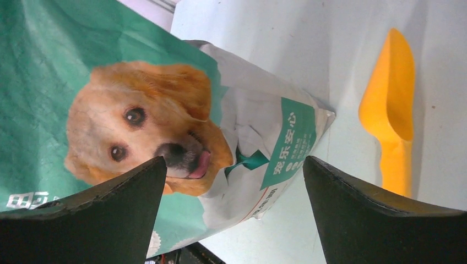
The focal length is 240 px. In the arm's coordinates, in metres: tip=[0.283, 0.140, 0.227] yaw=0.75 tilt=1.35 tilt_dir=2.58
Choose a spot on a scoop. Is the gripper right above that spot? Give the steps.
Scoop: pixel (385, 111)
Spot straight below the gripper: (367, 187)
Offset right in the image ≈ 0.052 m
Offset up in the image ≈ 0.063 m
Image right, in the arm's axes = (cos(yaw), sin(yaw)) = (cos(0.75), sin(0.75)) = (0.732, 0.682)
Image up, in the arm's axes = (-sin(yaw), cos(yaw)) = (-0.682, 0.732)
Move = offset right · image right + offset up · image up = 0.052 · (0.732, 0.682) + 0.063 · (-0.682, 0.732) = (-0.005, 0.082) m
Target = tip + move = (0.283, 0.140) + (-0.005, 0.082) = (0.278, 0.222) m
Length of the move = √((-0.005)² + 0.082²) = 0.082 m
Lined up (within 0.02 m)? 0.082 ≥ 0.02, so no
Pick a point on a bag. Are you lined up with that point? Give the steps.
Bag: pixel (119, 97)
Spot straight below the gripper: (367, 187)
Offset right in the image ≈ -0.027 m
Offset up in the image ≈ 0.032 m
Image right, in the arm's axes = (cos(yaw), sin(yaw)) = (cos(0.75), sin(0.75)) = (0.732, 0.682)
Image up, in the arm's axes = (-sin(yaw), cos(yaw)) = (-0.682, 0.732)
Move = offset right · image right + offset up · image up = -0.027 · (0.732, 0.682) + 0.032 · (-0.682, 0.732) = (-0.042, 0.005) m
Target = tip + move = (0.283, 0.140) + (-0.042, 0.005) = (0.241, 0.145) m
Length of the move = √((-0.042)² + 0.005²) = 0.042 m
Lined up (within 0.02 m)? 0.042 ≥ 0.02, so no
